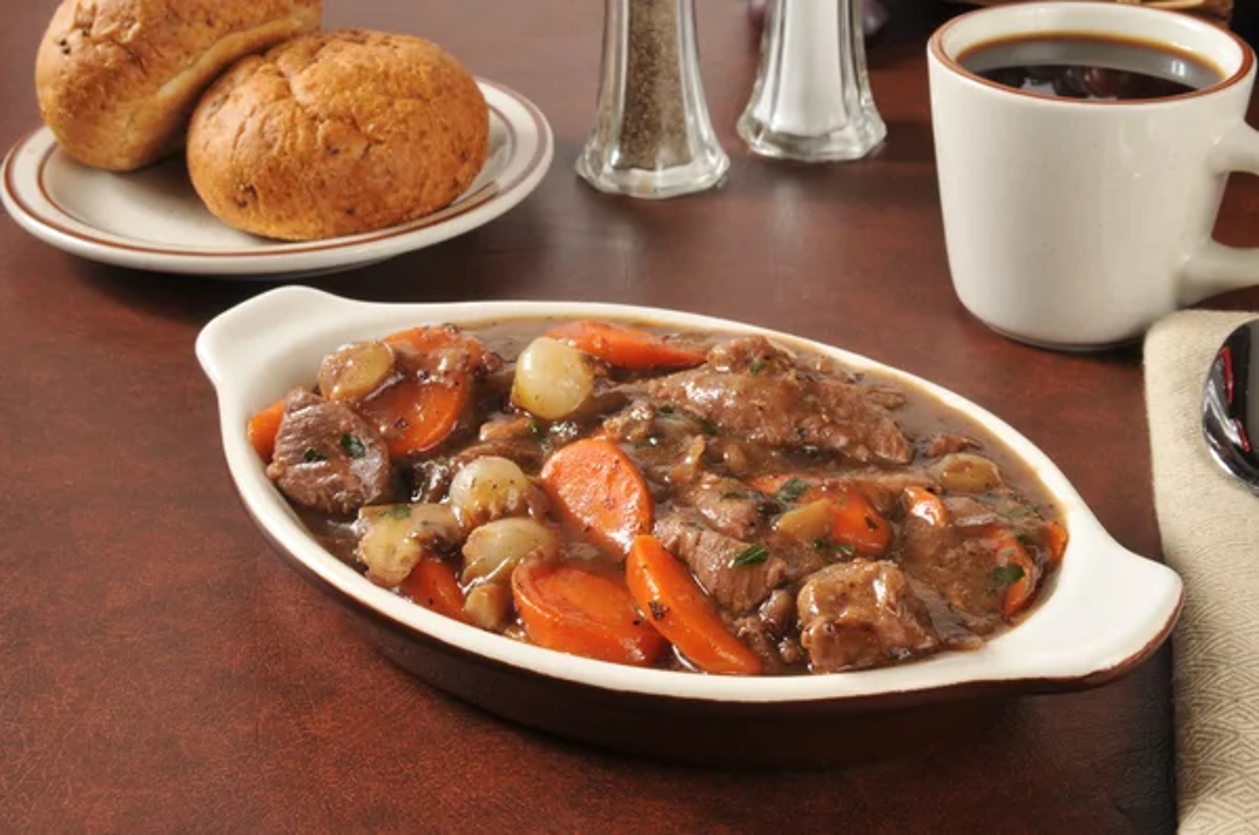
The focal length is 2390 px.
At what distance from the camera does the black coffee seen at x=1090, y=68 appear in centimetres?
Somewhere near 63.6 cm.
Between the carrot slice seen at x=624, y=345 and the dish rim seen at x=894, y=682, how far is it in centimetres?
About 13.9 cm apart.
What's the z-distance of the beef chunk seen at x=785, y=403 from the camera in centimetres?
Around 53.2 cm.
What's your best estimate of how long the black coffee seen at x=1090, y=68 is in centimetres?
Looks like 7.0 cm.
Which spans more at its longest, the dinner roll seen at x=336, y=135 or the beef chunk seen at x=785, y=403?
The dinner roll is bigger.
